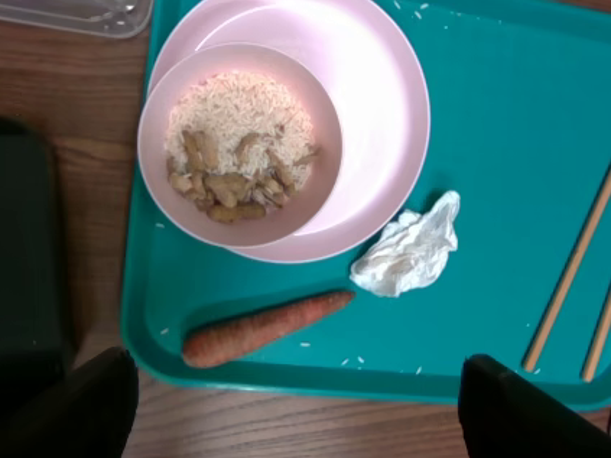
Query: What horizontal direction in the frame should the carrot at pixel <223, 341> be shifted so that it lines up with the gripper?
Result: Right
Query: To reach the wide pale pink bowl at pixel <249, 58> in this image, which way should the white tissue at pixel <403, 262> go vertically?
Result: Up
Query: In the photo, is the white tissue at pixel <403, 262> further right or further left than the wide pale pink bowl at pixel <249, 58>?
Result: Right
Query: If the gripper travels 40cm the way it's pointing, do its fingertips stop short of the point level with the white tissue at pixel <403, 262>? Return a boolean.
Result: False
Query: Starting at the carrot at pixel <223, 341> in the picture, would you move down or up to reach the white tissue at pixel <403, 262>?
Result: Up
